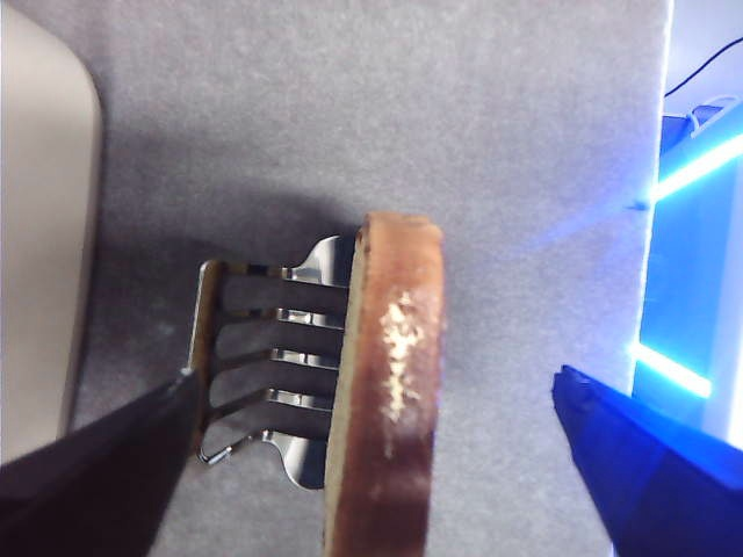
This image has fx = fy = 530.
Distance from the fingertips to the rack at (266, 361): five inches.
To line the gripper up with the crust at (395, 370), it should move zero inches right and one inch up.
